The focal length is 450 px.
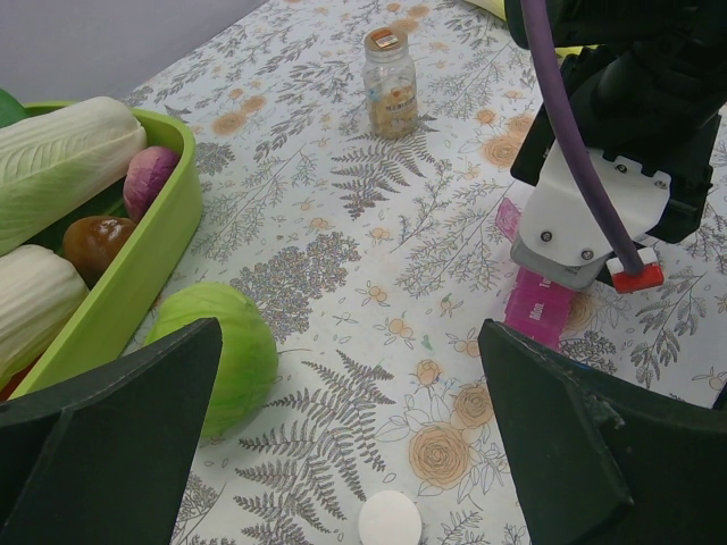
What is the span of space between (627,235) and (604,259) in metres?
0.042

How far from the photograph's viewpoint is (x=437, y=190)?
41.7 cm

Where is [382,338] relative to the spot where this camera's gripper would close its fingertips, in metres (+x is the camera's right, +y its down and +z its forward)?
(0.023, 0.030, 0.194)

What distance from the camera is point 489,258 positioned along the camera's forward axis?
368mm

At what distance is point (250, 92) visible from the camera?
1.798 feet

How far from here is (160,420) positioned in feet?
0.343

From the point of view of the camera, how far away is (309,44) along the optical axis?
587 mm

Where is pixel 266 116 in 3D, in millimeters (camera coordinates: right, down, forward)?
(-103, -187, 517)

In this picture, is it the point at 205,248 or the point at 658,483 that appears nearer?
the point at 658,483

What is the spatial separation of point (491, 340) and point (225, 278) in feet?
0.995

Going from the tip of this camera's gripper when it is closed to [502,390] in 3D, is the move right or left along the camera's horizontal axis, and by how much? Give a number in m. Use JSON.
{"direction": "right", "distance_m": 0.044}

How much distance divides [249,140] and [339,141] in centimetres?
10.5

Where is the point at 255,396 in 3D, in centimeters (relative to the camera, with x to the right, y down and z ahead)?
(-6.3, 7.6, 28.2)

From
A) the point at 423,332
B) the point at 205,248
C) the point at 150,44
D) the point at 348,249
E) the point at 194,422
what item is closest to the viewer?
the point at 194,422

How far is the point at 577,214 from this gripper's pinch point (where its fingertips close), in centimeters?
12.4

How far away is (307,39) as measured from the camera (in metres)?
0.595

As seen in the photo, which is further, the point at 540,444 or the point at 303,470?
the point at 303,470

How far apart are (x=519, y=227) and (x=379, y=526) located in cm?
19.6

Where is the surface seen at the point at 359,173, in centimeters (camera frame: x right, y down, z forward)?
(0.5, -10.3, 44.4)

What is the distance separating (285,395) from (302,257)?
0.412 ft

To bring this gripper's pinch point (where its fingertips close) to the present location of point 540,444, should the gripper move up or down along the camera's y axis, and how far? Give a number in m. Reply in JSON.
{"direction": "down", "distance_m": 0.021}

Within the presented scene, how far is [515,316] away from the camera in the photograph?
0.312 m

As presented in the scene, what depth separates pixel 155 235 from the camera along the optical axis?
1.160 ft

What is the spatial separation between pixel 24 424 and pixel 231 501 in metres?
0.269

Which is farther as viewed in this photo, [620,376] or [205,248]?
[205,248]

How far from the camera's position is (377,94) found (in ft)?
1.393

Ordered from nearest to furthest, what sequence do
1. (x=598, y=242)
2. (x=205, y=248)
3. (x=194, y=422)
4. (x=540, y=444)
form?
(x=540, y=444) → (x=194, y=422) → (x=598, y=242) → (x=205, y=248)
